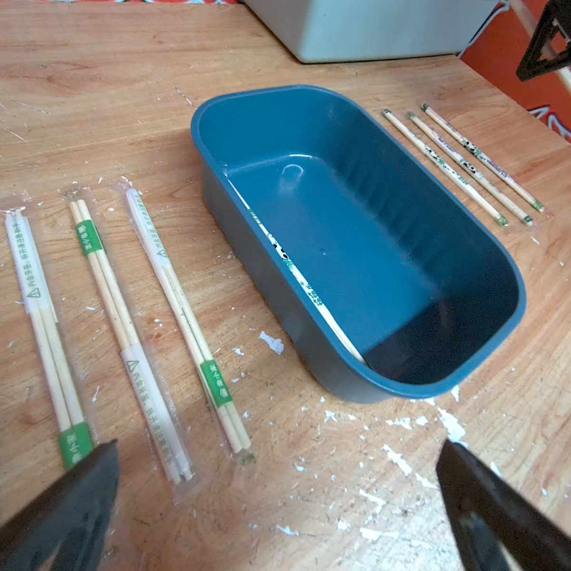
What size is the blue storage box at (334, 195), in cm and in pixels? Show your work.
True size ≈ 25.2 cm
Edges: (267, 89), (456, 384)
Size in pixels = √((456 − 267)² + (384 − 89)²) = 350 px
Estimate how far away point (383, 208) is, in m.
0.295
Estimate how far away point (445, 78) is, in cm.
53.2
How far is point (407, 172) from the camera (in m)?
0.270
